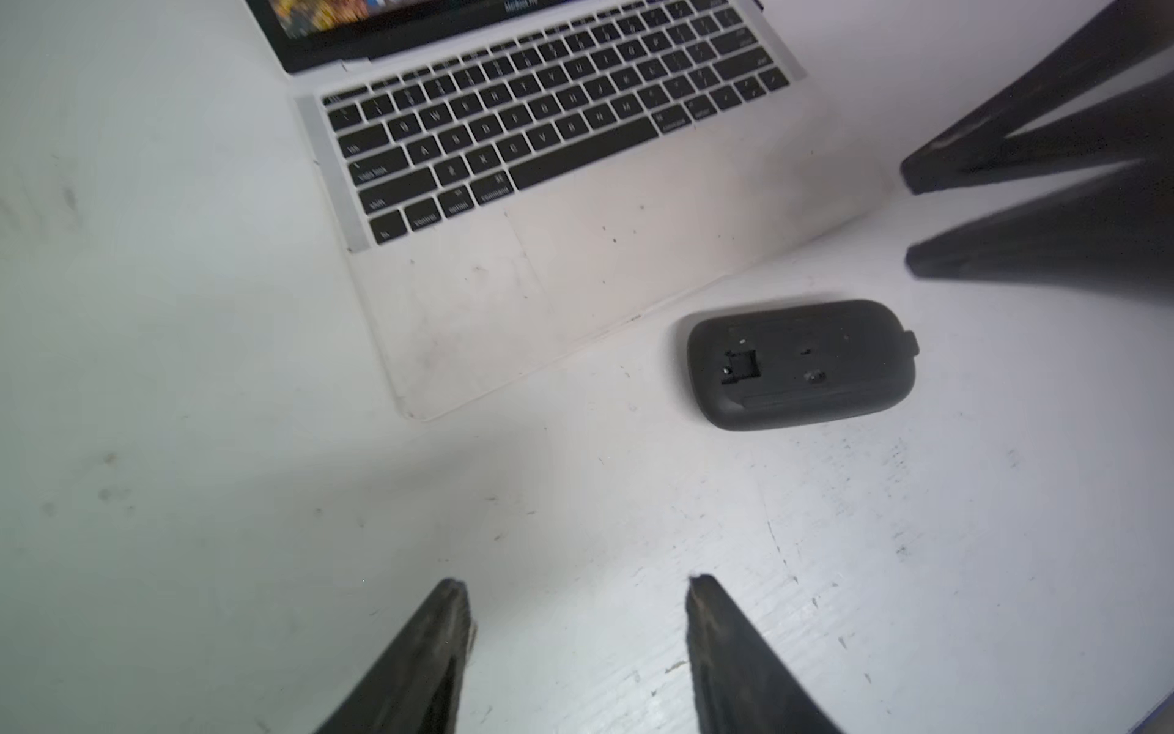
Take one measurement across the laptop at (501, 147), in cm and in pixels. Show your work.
True size: about 30.0 cm
Edge pixels: (333, 211), (783, 43)
Apparent size = sqrt((783 - 333)^2 + (211 - 43)^2) = 480 px
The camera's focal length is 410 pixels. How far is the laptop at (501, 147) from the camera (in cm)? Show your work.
Depth = focal length * true size / apparent size = 410 * 30.0 / 480 = 25.6 cm
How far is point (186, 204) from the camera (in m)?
0.223
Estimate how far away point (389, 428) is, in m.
0.197
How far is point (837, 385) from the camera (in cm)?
19.4
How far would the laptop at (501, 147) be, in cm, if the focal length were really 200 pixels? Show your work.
Depth = focal length * true size / apparent size = 200 * 30.0 / 480 = 12.5 cm
